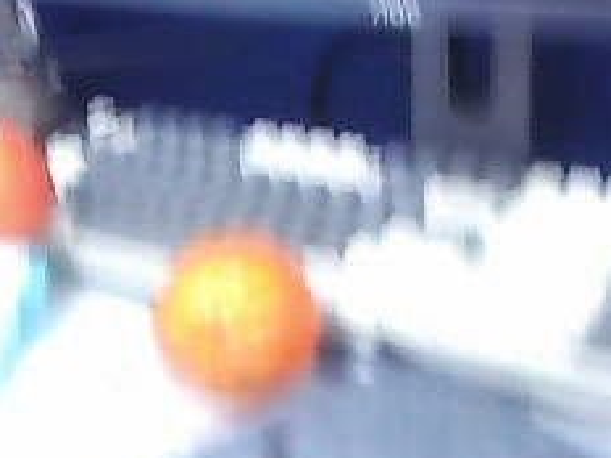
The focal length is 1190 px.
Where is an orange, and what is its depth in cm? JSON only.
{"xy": [235, 306], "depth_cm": 52.3}
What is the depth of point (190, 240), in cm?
63.1
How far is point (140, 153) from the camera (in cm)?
72.2
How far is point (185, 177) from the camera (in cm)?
68.6
